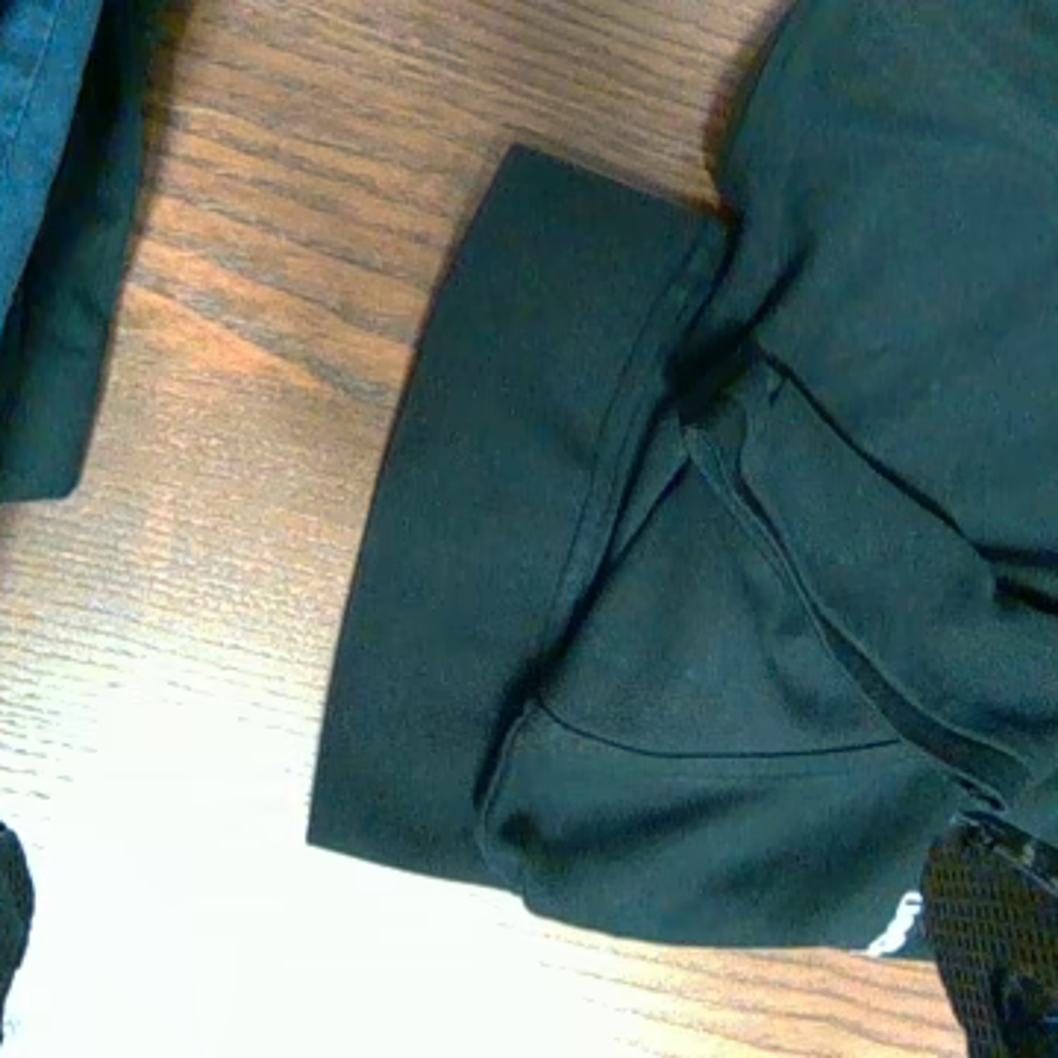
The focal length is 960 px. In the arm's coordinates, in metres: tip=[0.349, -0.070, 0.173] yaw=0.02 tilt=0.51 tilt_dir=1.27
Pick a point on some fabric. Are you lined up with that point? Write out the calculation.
Fabric: at (894, 524)
Spot straight below the gripper: (366, 662)
Offset right in the image ≈ 0.165 m
Offset up in the image ≈ 0.043 m
Image right, in the arm's axes = (cos(yaw), sin(yaw)) = (cos(0.02), sin(0.02)) = (1.000, 0.020)
Image up, in the arm's axes = (-sin(yaw), cos(yaw)) = (-0.020, 1.000)
Move = offset right * image right + offset up * image up = 0.165 * (1.000, 0.020) + 0.043 * (-0.020, 1.000) = (0.164, 0.046) m
New position = tip + move = (0.349, -0.070) + (0.164, 0.046) = (0.513, -0.024) m
Distance to move = sqrt(0.164^2 + 0.046^2) = 0.170 m
Lined up (within 0.02 m)? 0.170 >= 0.02, so no
